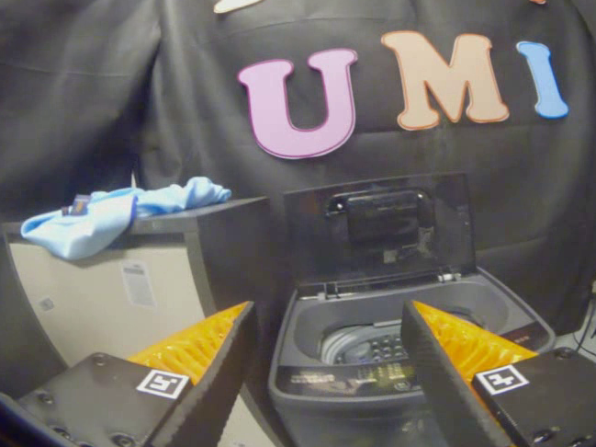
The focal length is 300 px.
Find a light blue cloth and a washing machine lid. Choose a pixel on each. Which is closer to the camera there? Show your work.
Light blue cloth: pixel (90, 227), depth ~ 21.3 cm
Washing machine lid: pixel (379, 232), depth ~ 53.1 cm
Depths: 21.3 < 53.1
Answer: light blue cloth
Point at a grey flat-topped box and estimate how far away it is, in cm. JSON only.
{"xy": [196, 261], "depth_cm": 24.1}
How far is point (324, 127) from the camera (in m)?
0.712
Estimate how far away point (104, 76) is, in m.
0.536
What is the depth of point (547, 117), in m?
0.703
